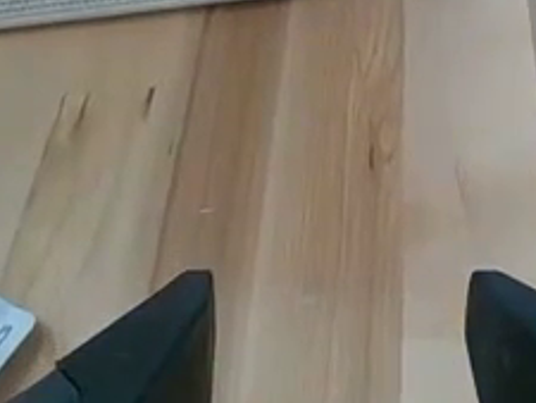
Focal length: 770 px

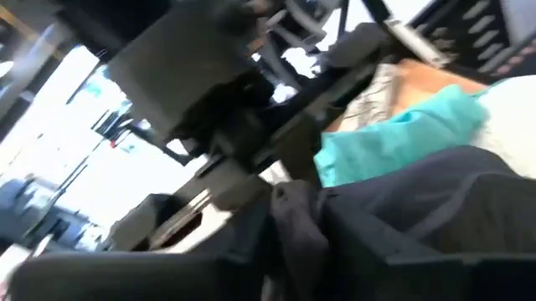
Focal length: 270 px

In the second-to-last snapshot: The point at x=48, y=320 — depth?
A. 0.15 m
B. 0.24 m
B
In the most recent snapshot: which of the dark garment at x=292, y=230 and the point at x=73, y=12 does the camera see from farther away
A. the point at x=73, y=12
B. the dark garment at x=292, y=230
A
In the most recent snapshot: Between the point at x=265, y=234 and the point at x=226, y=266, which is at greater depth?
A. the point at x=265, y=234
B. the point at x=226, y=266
A
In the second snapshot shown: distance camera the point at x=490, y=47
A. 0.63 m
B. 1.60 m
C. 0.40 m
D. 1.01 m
A
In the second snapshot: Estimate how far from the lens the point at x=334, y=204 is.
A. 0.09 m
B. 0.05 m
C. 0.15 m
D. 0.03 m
A
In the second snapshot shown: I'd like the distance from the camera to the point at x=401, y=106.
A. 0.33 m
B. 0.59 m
B
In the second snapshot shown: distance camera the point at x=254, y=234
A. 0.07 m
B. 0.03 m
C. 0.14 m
A
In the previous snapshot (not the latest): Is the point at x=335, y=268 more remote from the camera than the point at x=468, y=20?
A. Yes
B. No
B
